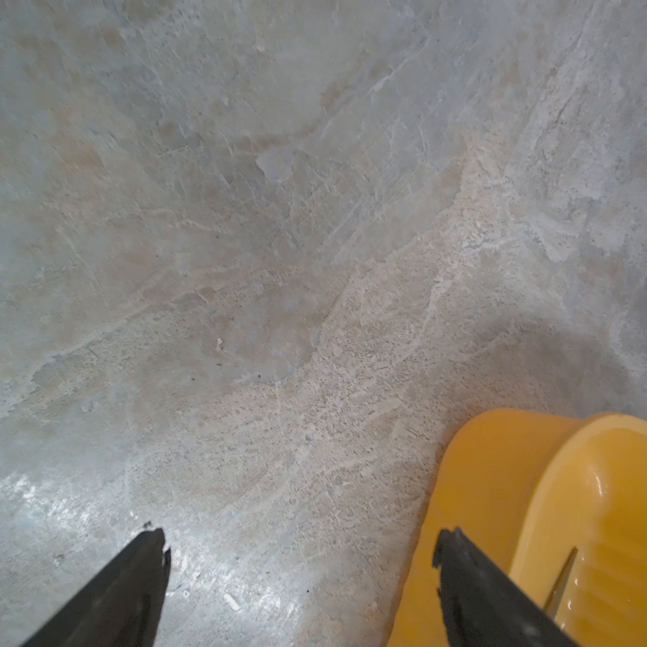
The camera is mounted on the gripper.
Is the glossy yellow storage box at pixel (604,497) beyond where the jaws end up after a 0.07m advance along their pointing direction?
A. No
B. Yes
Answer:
B.
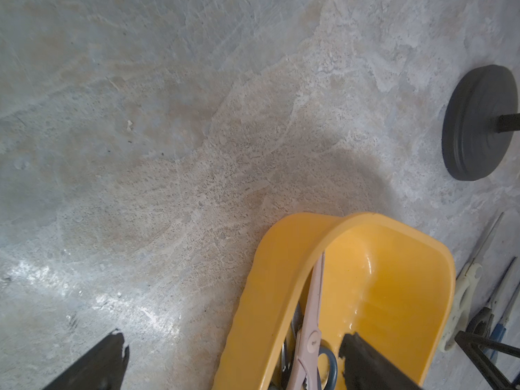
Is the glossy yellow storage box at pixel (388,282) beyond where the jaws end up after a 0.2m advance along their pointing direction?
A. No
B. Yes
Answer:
A.
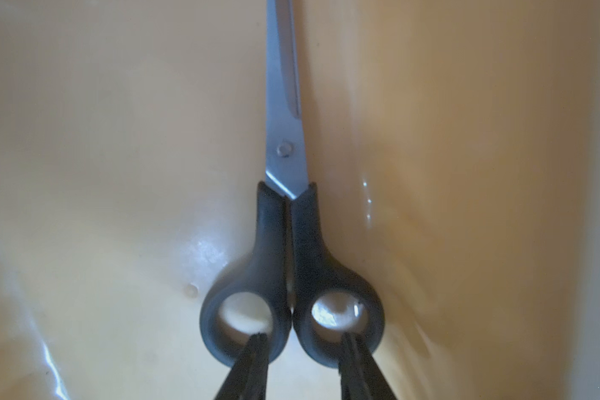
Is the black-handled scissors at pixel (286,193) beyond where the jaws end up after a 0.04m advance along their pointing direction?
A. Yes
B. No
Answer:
B.
